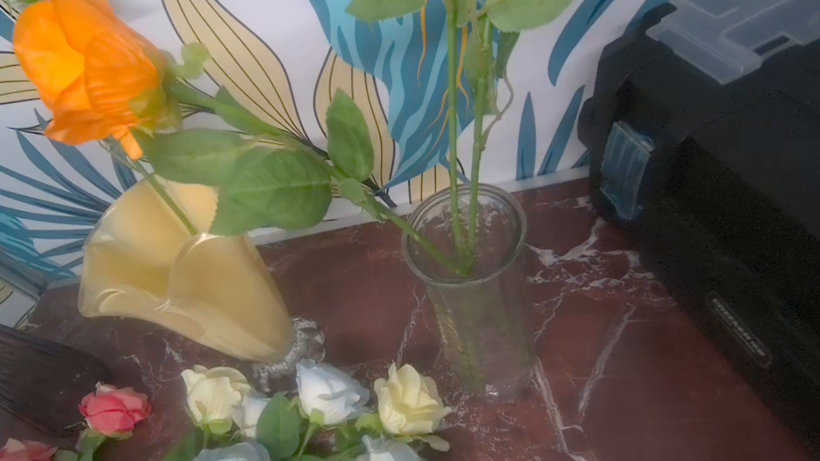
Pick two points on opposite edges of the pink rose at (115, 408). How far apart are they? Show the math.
Real size ~ 5.9 cm
Edges: (96, 390), (134, 426)
Apparent size = sqrt((134 - 96)**2 + (426 - 390)**2) = 52 px
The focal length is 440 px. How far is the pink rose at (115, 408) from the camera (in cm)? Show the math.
Depth = focal length * real size / apparent size = 440 * 5.9 / 52 = 49.9 cm
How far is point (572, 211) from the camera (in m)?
0.501
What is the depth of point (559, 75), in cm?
46.6
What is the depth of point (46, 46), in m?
0.189
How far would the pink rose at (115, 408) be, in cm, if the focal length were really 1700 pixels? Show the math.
Depth = focal length * real size / apparent size = 1700 * 5.9 / 52 = 192.9 cm
